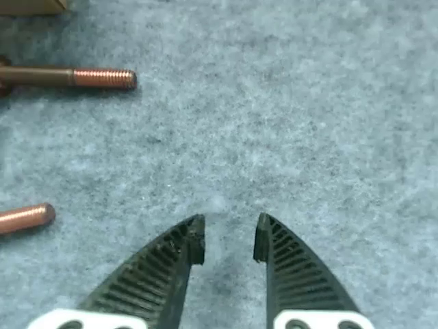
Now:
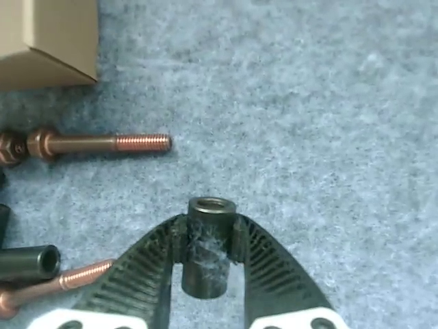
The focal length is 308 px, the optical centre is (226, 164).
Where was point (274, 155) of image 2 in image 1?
[248, 100]
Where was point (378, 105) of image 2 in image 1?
[362, 53]
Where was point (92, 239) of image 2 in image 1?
[28, 181]
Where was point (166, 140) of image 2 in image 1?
[130, 75]
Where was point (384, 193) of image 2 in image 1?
[367, 147]
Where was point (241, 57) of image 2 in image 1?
out of view
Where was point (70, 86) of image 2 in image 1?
[37, 17]
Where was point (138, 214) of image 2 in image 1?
[87, 156]
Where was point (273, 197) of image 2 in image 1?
[243, 145]
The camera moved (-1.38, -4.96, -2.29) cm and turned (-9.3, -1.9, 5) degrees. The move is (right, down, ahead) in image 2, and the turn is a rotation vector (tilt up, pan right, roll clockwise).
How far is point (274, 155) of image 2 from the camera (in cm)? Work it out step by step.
Match in image 1: (248, 100)
Lens distortion: small
With the camera's turn undone = (248, 100) rotated by (9.3, 1.9, -5) degrees = (251, 43)
Shift in y = 43 - 155 = -112 px
Pixels from centre = 43 - 164 = -121 px
Depth = (focal length × move down - pixels from centre × move ahead) / shift = (308 × (-4.96) - (-121) × (-2.29)) / (-112) = (-1527.68 - 277.09) / (-112) = -1804.77 / (-112) = 16.1 cm
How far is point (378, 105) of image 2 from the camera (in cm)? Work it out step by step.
Match in image 1: (362, 53)
Lens distortion: small
With the camera's turn undone = (362, 53) rotated by (9.3, 1.9, -5) degrees = (372, -23)
Shift in y = -23 - 105 = -128 px
Pixels from centre = -23 - 164 = -187 px
Depth = (focal length × move down - pixels from centre × move ahead) / shift = (308 × (-4.96) - (-187) × (-2.29)) / (-128) = (-1527.68 - 428.23) / (-128) = -1955.91 / (-128) = 15.3 cm
